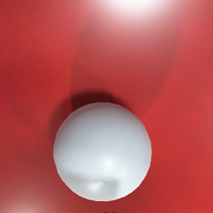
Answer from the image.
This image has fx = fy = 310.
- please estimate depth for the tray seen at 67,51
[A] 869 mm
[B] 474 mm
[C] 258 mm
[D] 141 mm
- D
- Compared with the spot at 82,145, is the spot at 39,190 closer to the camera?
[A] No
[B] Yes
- A
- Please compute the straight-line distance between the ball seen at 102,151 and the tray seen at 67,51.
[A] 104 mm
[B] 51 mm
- B
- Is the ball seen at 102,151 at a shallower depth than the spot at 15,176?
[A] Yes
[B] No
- A
